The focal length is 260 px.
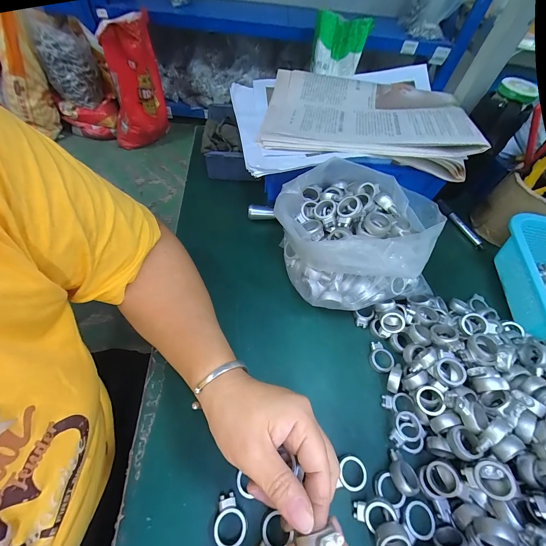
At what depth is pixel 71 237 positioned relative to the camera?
0.178 m

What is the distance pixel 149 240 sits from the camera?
0.836 ft

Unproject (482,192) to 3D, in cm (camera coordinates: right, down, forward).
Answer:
(36.7, -14.1, 46.1)

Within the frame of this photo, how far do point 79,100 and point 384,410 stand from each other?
9.090 ft

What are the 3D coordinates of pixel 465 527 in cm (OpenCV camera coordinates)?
(15.8, 20.8, 21.4)

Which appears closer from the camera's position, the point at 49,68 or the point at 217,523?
the point at 217,523

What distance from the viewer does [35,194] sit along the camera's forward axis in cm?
16.0

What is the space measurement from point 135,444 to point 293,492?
0.160 meters

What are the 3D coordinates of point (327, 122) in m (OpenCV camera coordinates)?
(0.076, -0.207, 0.365)

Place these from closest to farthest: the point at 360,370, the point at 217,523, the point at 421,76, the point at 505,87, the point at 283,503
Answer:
the point at 283,503 → the point at 217,523 → the point at 360,370 → the point at 505,87 → the point at 421,76

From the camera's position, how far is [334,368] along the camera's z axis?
0.299m

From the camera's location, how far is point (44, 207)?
0.543 ft

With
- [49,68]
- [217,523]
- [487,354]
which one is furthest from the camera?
[49,68]

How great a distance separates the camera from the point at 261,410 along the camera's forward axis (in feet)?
0.611

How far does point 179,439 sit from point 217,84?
265.1 cm

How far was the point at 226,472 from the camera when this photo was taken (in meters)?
0.234

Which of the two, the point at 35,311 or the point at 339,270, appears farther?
the point at 339,270

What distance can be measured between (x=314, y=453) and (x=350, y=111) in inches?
16.45

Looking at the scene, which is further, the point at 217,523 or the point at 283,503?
the point at 217,523

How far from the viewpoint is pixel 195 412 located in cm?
25.4

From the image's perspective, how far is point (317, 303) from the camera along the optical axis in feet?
0.989

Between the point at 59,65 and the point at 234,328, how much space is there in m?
2.685

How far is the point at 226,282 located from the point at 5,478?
246mm
